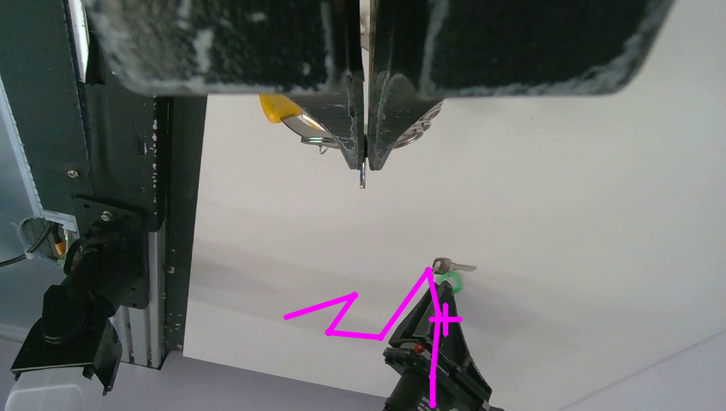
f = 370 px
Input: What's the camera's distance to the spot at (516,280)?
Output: It's 44.7 cm away.
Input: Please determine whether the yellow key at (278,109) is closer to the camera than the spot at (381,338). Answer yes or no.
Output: yes
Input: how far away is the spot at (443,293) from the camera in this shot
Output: 40.6 cm or so.
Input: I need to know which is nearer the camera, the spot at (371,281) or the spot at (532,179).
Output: Going with the spot at (532,179).
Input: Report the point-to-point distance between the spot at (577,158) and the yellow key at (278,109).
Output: I'd say 28.0 cm.
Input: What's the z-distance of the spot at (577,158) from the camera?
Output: Somewhere near 32.9 cm.
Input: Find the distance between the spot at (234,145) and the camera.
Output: 33.7 cm or so.
